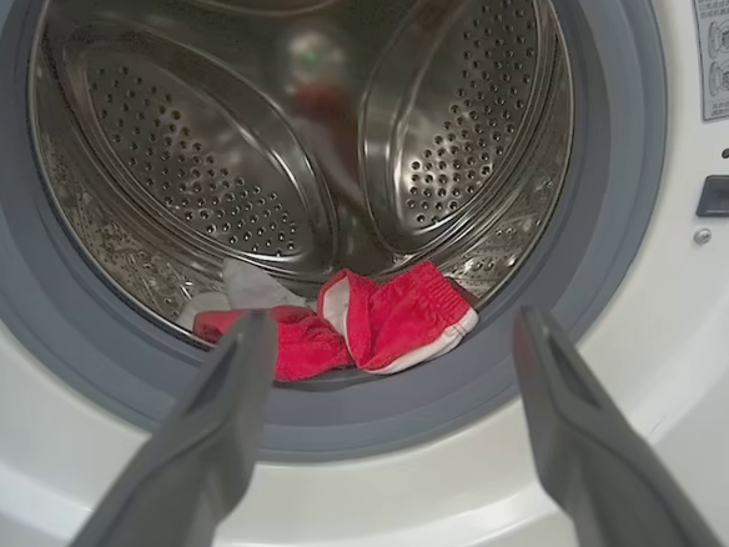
Not the pixel distance, the real one: how far is the point at x=127, y=46 from the point at x=312, y=244, in inches? -> 10.6 inches
Not the pixel distance, the real one: how far is the point at x=351, y=327 from the point at x=431, y=125, in inches? -> 11.8 inches
Not the pixel distance, the real one: how far is the point at x=216, y=240 from the point at x=122, y=140, in inches? -> 5.6 inches
What's the depth to the point at x=122, y=140, in inches? -> 25.3 inches
How far away from the viewer does the point at x=216, y=240 sit, in inches? -> 27.1 inches
Which of these is closer to the viewer: the point at x=351, y=327 or the point at x=127, y=46? -> the point at x=351, y=327
When you look at this photo, can you tell me which of the two, the point at x=312, y=244 or the point at x=484, y=417, is positioned farther away from the camera that took it? -> the point at x=312, y=244
